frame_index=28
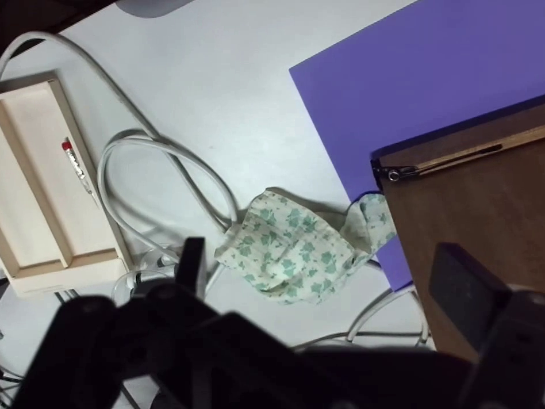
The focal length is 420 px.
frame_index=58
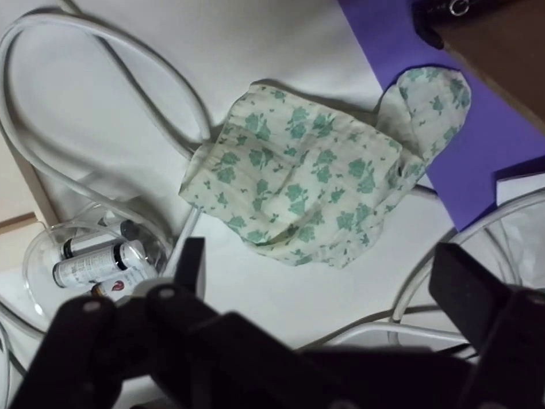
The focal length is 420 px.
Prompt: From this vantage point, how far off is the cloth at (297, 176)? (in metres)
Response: about 0.339 m

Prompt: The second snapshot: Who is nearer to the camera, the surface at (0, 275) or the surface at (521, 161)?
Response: the surface at (521, 161)

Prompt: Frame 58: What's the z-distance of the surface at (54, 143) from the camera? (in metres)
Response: about 0.383 m

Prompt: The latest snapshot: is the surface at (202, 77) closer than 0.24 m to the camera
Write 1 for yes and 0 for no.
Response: 0

